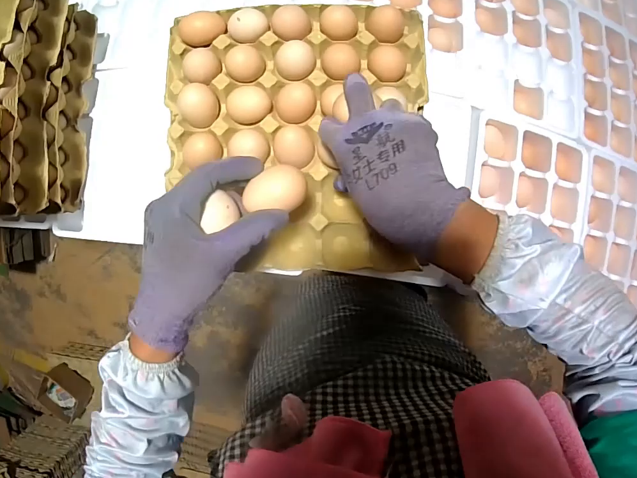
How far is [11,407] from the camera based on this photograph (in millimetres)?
1219

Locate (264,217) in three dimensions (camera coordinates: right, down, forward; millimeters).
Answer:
(-40, -16, 287)

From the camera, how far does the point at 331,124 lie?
0.315 meters

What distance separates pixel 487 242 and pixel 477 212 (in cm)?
2.4

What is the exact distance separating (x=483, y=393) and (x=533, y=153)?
1.310 ft

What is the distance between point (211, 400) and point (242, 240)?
1351mm

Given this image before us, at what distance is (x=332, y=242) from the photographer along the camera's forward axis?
425 mm

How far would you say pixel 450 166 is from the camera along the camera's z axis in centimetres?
46.9

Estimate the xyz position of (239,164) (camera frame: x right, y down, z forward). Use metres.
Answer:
(-0.056, -0.055, 0.277)

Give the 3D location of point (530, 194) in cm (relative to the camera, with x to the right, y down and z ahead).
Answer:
(29.6, -6.8, 49.0)

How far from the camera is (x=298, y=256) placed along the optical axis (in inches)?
16.02

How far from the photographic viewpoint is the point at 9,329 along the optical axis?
135.4 cm

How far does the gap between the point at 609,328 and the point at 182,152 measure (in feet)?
1.359

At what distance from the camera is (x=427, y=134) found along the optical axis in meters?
0.277

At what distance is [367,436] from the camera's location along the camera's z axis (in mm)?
226

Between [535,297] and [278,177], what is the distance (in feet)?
0.682

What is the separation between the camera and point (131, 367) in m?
0.258
